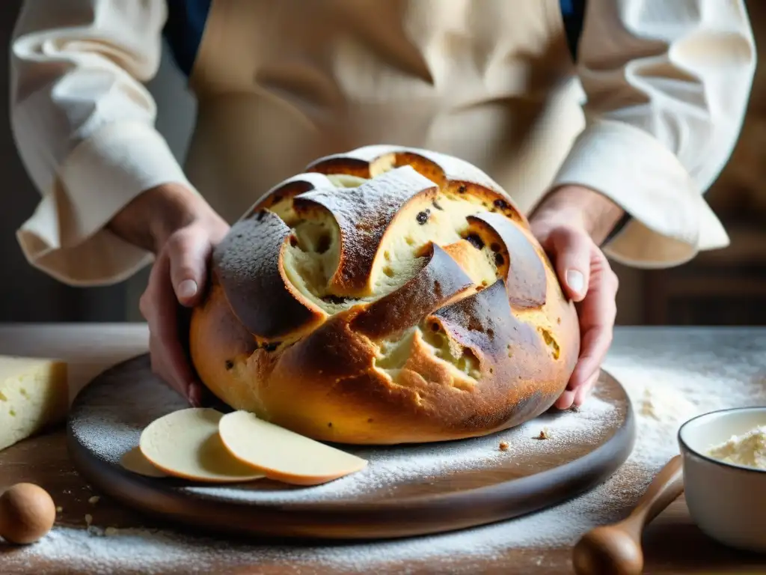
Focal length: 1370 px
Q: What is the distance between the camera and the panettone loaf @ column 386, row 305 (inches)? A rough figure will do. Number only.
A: 40
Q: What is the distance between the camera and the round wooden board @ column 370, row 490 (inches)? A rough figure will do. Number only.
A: 37
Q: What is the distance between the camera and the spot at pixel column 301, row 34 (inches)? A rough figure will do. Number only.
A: 52
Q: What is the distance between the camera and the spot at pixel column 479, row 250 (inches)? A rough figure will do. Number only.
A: 42
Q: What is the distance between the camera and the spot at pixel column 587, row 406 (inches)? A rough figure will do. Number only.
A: 44
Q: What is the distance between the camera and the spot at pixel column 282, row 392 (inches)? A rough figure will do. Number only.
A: 40
